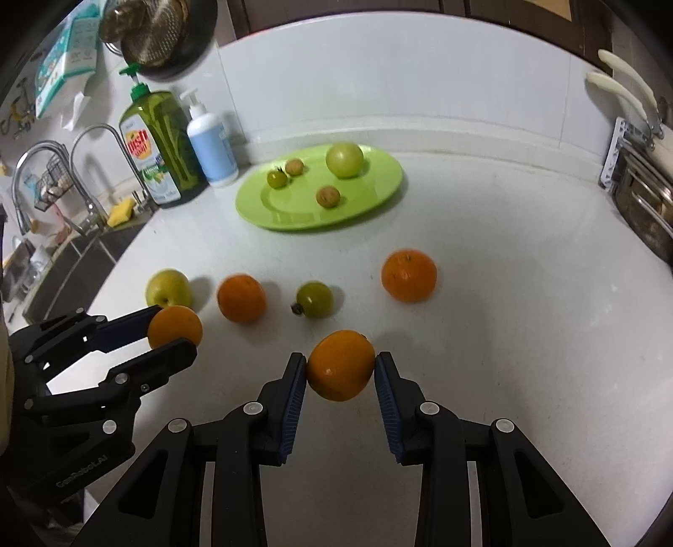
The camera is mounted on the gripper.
### Could you check if the spot at pixel (x=290, y=511) is closer to the camera than 6 centimeters? Yes or no?
No.

### What's the camera's distance to the spot at pixel (x=364, y=77)? I need it in centimetres.
Around 29.5 centimeters.

### the spot at pixel (x=355, y=339) further than 20 centimeters from cam
Yes or no?
No.

### So how far away from us is the spot at pixel (x=162, y=400) in this picture? I need it in centimetres.
Around 16.8 centimeters.

### Of the spot at pixel (x=379, y=276) and the spot at pixel (x=366, y=473), which one is farther from the camera?
The spot at pixel (x=379, y=276).

### How far is the spot at pixel (x=304, y=321) from me, looking through this camera? I need it in centimetres.
Around 20.1 centimeters.

### The spot at pixel (x=379, y=276) from the spot at pixel (x=366, y=473), distance? I need it in centimetres.
Around 15.3 centimeters.

### How far do you reckon the spot at pixel (x=162, y=400) is from the spot at pixel (x=304, y=321)? I need it in centimetres.
Around 14.6 centimeters.

